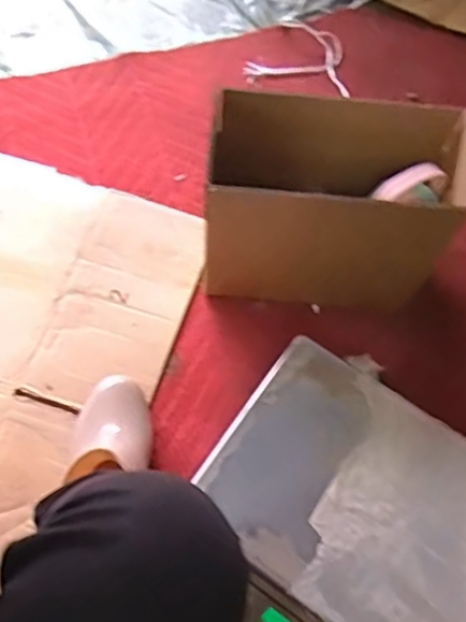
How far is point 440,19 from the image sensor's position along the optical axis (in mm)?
1097

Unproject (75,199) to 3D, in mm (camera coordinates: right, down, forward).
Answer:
(-216, -153, 902)

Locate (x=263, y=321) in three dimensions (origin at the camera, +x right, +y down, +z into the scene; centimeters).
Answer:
(3.9, 1.4, 84.0)

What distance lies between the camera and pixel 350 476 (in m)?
0.659

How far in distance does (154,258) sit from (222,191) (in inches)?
10.17

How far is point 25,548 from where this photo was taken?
0.333 meters

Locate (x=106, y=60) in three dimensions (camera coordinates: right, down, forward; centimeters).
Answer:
(-20.4, -40.4, 106.6)

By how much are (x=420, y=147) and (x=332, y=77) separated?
1.088 feet

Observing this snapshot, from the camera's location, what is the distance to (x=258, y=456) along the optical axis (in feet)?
2.179

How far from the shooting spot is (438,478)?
0.657 meters

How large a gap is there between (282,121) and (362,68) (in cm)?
37.8

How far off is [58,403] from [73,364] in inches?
2.14

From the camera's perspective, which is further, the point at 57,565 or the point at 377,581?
the point at 377,581

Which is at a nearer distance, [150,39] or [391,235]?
[391,235]

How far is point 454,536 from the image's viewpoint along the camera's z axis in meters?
0.634

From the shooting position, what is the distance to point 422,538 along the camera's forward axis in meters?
0.634

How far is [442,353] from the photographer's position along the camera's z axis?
0.822 meters

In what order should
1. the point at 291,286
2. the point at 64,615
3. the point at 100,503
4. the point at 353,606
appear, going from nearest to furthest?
the point at 64,615, the point at 100,503, the point at 353,606, the point at 291,286

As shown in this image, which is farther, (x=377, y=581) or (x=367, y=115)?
(x=367, y=115)

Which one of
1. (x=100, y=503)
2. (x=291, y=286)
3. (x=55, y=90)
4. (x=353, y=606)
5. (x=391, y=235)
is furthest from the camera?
(x=55, y=90)

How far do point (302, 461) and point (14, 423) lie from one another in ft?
1.127

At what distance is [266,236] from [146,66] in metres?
0.491

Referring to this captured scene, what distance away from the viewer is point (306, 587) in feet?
2.014
